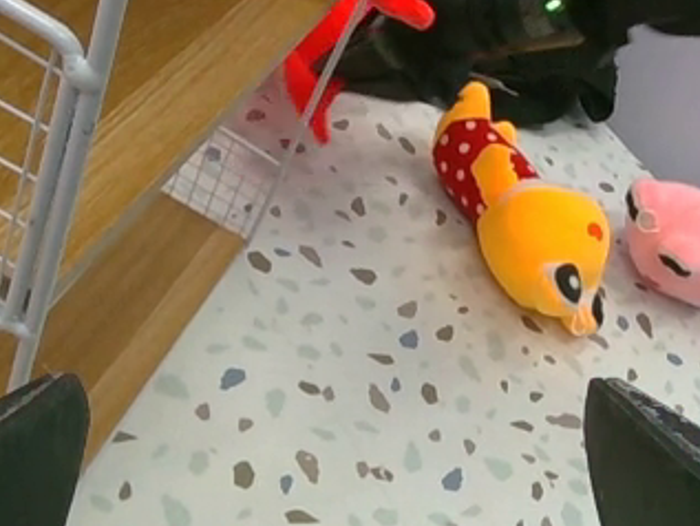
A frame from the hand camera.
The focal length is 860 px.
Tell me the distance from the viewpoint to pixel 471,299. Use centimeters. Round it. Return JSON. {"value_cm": 63}
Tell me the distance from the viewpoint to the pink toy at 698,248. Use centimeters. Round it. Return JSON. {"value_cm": 68}
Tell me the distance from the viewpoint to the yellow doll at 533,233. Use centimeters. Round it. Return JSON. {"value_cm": 60}
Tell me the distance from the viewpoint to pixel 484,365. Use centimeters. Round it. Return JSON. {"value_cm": 59}
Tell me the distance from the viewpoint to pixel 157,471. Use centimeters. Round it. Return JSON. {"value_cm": 45}
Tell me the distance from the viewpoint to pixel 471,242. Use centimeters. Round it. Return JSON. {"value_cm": 68}
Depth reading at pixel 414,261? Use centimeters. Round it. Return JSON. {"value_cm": 63}
